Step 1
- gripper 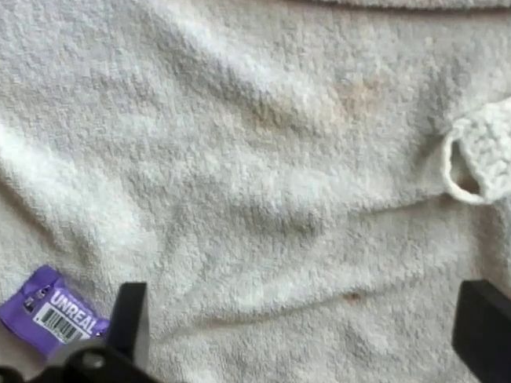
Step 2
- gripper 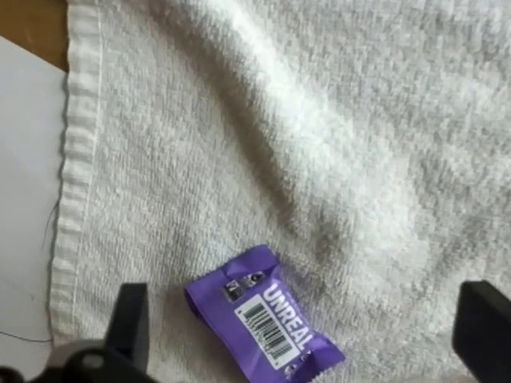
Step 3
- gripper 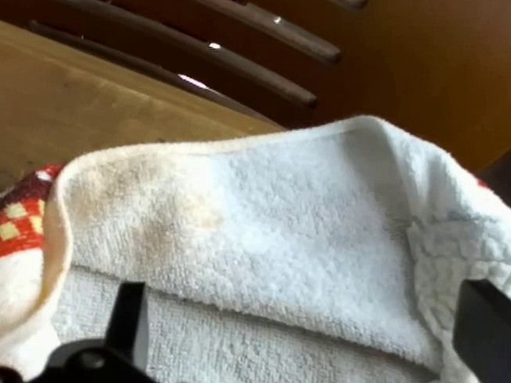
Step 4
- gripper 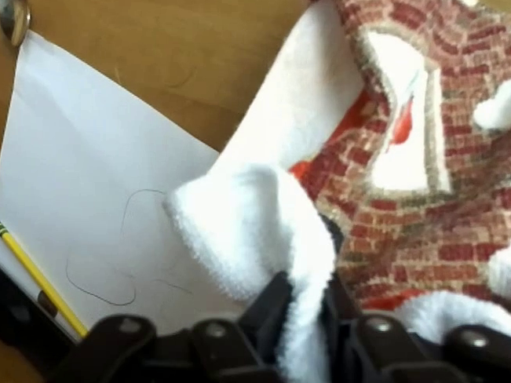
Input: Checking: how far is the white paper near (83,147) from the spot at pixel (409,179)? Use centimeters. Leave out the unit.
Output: 24.6
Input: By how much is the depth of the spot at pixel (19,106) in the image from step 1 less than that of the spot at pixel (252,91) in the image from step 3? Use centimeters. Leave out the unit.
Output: 6.0
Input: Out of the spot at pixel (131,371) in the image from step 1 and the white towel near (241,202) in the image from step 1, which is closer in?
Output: spot at pixel (131,371) in the image from step 1
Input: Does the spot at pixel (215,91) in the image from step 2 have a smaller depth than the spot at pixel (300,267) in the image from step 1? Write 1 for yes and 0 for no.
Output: 1
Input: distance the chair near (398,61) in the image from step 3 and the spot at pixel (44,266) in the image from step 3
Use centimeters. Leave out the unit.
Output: 20.8
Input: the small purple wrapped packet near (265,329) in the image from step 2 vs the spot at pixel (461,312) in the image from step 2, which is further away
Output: small purple wrapped packet near (265,329) in the image from step 2
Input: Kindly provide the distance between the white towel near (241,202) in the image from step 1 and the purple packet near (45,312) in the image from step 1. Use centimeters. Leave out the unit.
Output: 13.5
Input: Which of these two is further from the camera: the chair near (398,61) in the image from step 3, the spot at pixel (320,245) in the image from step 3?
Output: chair near (398,61) in the image from step 3
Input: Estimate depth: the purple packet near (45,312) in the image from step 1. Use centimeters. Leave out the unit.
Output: 33.1
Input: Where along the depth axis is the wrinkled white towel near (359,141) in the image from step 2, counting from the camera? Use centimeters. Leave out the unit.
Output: 24.6
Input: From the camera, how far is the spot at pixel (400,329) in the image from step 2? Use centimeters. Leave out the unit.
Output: 26.5
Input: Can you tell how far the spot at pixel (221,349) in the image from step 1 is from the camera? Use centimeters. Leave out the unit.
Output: 36.0
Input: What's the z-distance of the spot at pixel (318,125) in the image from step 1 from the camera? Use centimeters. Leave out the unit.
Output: 32.5
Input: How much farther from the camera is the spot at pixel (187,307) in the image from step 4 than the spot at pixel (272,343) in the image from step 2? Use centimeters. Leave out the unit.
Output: 10.1
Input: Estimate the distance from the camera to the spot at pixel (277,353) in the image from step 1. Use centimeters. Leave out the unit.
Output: 36.2
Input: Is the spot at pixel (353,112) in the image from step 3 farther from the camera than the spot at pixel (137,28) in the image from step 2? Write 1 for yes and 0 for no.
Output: 1
